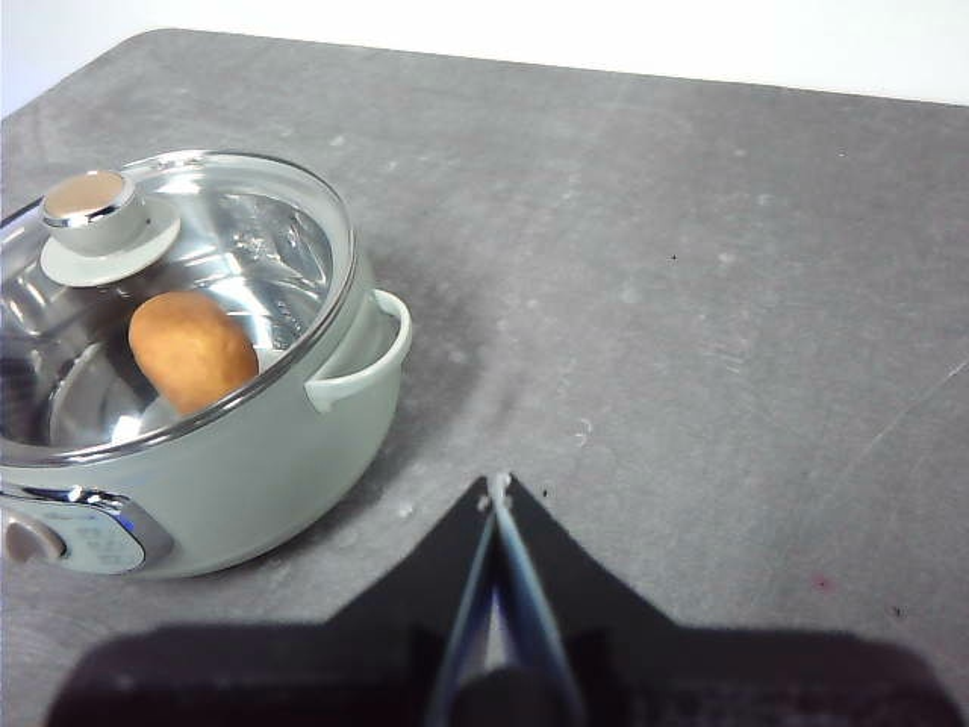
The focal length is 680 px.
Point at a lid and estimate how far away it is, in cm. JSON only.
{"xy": [250, 230], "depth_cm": 45.0}
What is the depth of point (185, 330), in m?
0.38
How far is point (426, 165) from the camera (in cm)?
66.6
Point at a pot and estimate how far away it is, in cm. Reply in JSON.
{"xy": [118, 485], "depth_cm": 30.7}
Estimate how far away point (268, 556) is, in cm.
40.9
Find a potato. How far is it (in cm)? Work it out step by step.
Position in the image: (193, 352)
Edges: (144, 372), (231, 320)
Apparent size = √((231 − 144)² + (372 − 320)²) = 101 px
Physical size ≈ 5.6 cm
Distance = focal length × physical size / apparent size = 680 × 5.6 / 101 = 37.7 cm
